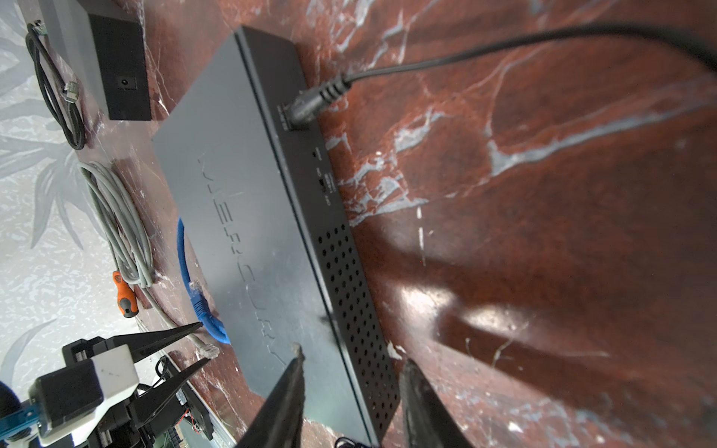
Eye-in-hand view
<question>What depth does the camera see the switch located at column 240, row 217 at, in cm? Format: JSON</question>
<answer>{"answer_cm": 11.3}</answer>
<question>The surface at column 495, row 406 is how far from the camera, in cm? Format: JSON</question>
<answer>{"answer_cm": 9.4}</answer>
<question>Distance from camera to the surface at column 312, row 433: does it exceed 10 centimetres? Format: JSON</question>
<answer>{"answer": true}</answer>
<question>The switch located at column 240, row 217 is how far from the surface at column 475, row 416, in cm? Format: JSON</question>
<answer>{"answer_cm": 12.6}</answer>
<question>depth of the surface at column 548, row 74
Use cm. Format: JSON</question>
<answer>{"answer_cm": 6.0}</answer>
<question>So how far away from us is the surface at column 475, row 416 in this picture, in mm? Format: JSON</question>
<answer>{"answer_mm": 101}</answer>
